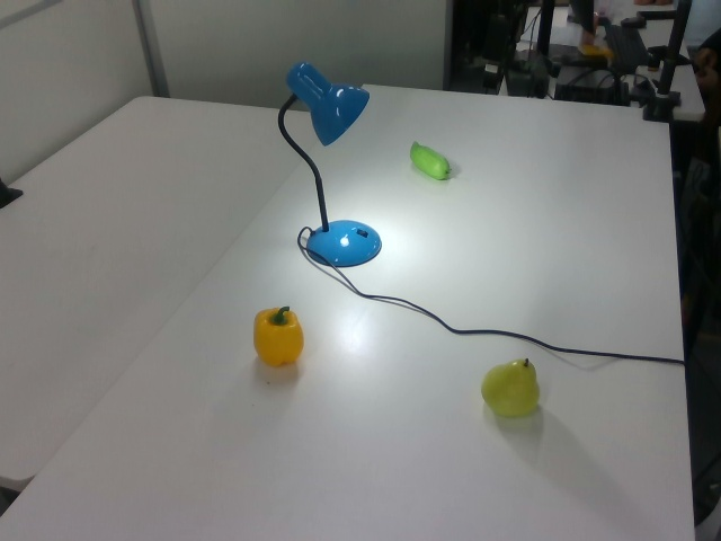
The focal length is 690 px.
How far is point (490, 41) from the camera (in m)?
0.921
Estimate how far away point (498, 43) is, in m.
0.919
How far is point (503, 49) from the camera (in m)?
0.920
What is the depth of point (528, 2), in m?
0.918
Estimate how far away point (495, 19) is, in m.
0.910
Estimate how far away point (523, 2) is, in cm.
91.6
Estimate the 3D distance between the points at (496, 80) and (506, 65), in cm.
9.3
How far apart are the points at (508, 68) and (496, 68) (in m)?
0.105
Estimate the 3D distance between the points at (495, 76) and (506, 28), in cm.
7.1
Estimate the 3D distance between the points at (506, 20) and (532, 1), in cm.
5.0
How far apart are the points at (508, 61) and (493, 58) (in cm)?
12.2
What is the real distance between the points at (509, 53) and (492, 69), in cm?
9.3
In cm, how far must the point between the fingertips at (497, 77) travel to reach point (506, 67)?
4.3
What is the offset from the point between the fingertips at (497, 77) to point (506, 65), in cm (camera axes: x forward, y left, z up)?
2.9, -2.0, 2.5
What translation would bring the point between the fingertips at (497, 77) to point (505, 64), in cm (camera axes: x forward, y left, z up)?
2.9, -1.8, 2.7
